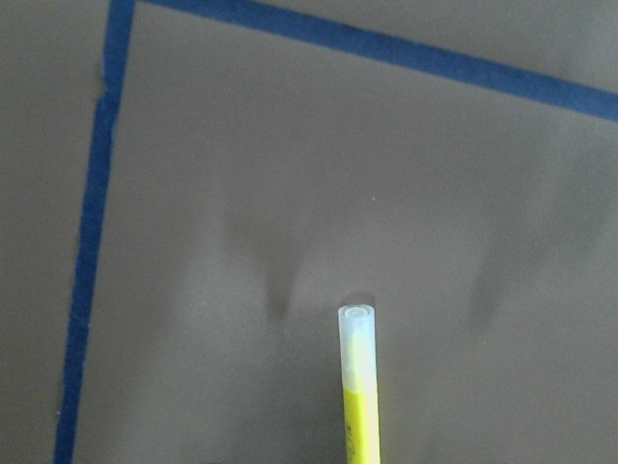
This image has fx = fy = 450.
> Estimate the camera's range to the surface at (x=113, y=101). [cm]
18.4 centimetres
> Looking at this photo, what's the depth of the surface at (x=580, y=269), in cm?
19.4 centimetres
> Need to know the nearer one: the surface at (x=80, y=311) or the surface at (x=491, y=31).
the surface at (x=491, y=31)
> Camera distance of the surface at (x=467, y=43), in cm?
17.3 centimetres
> Judge whether the surface at (x=501, y=70) lies more than 40 centimetres away from the camera. Answer yes or no.
no
> What distance separates the surface at (x=99, y=127) from the camera, in cm?
18.6 centimetres
